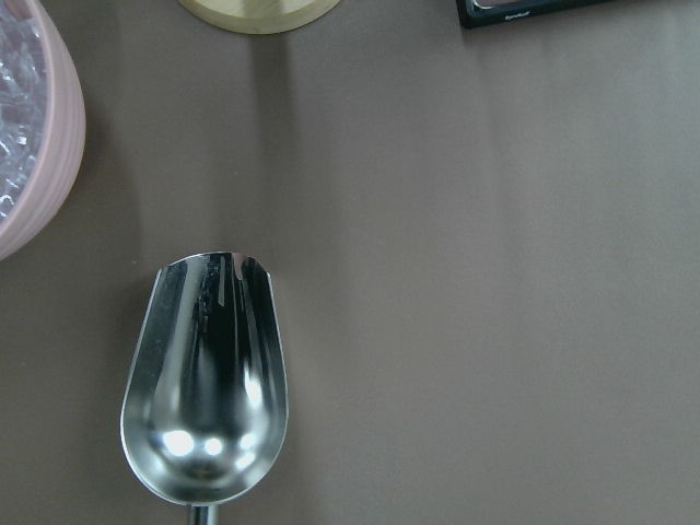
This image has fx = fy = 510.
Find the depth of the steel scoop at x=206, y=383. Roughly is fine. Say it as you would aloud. thirty-one centimetres
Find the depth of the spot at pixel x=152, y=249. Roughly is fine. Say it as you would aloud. thirty-four centimetres
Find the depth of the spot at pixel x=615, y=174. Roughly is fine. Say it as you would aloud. thirty-four centimetres
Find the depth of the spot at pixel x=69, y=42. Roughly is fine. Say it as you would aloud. thirty-four centimetres
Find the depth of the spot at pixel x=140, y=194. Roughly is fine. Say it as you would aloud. thirty-four centimetres
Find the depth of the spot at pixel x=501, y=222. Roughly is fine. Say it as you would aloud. thirty-four centimetres
